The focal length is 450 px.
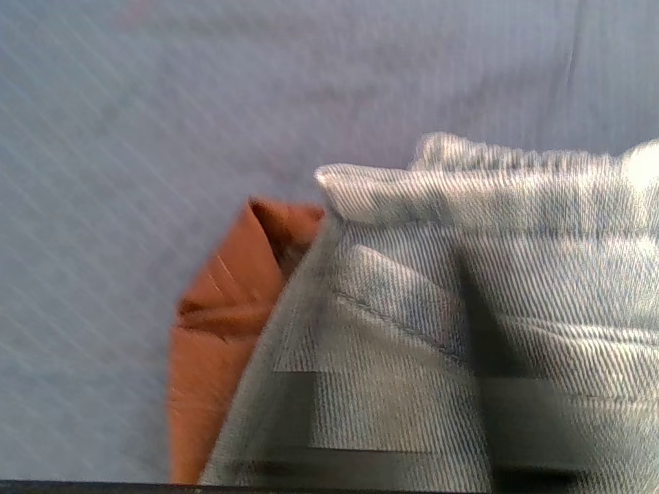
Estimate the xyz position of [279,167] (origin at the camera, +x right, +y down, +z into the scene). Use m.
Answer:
(-0.018, -0.030, 0.170)

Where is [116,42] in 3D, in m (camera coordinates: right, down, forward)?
(-0.078, -0.075, 0.168)

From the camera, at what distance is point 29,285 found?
14.4cm

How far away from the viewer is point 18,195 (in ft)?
0.489

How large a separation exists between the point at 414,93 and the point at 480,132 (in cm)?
3.5

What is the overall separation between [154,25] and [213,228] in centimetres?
8.3

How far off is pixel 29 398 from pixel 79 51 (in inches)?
4.66

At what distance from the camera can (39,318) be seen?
143 millimetres

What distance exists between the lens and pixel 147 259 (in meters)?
0.153

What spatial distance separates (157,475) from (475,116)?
18.5 centimetres

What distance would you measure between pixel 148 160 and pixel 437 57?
0.432ft

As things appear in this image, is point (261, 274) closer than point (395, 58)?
Yes

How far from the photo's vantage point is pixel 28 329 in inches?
5.57

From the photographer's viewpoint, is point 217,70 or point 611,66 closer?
point 217,70

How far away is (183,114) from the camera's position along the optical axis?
0.549 feet

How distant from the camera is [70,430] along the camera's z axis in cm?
13.8

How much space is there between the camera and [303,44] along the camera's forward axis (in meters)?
0.185

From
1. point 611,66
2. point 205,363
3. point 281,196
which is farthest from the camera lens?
point 611,66

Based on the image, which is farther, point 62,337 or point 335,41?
point 335,41

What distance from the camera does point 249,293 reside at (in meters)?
0.137

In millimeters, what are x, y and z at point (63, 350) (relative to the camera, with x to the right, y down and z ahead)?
(-82, 32, 142)

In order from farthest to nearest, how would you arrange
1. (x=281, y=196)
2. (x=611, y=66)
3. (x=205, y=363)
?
(x=611, y=66)
(x=281, y=196)
(x=205, y=363)

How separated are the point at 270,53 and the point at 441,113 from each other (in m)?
0.076
